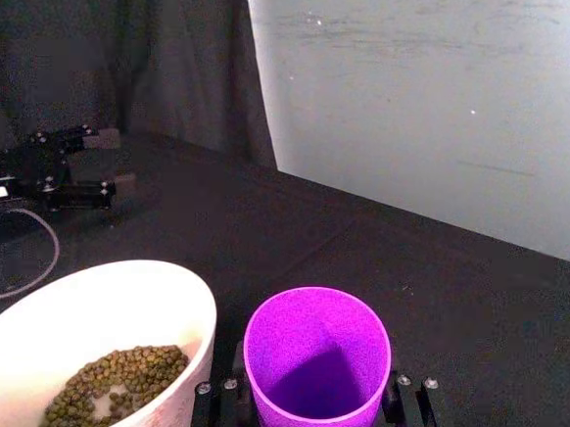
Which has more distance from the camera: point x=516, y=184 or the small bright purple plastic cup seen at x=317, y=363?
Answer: point x=516, y=184
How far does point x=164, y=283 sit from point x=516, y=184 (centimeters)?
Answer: 59.8
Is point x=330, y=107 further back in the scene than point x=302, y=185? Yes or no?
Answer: yes
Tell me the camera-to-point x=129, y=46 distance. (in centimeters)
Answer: 78.7
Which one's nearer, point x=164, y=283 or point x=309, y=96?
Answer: point x=164, y=283
